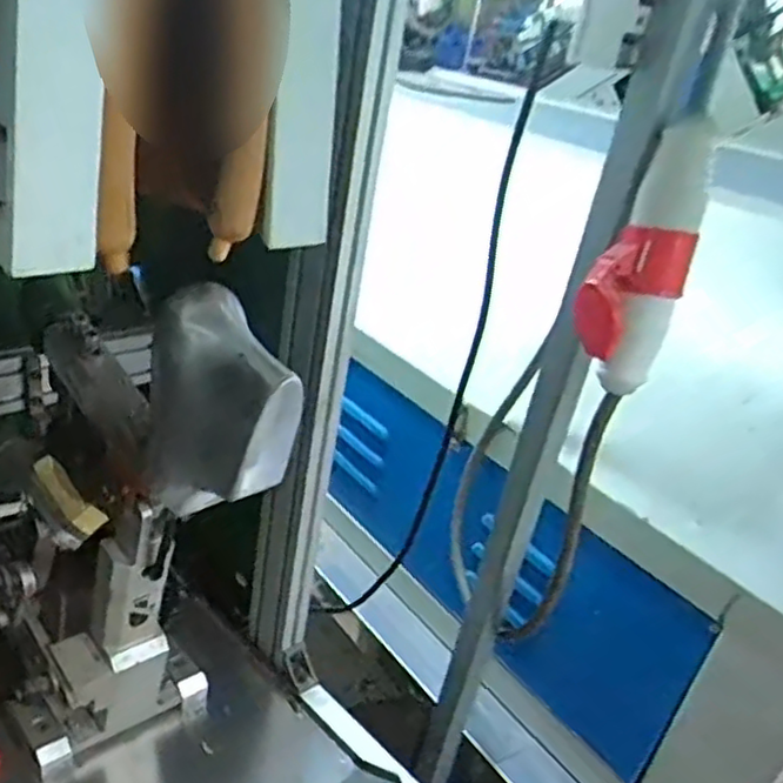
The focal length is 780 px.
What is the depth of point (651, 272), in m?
0.558
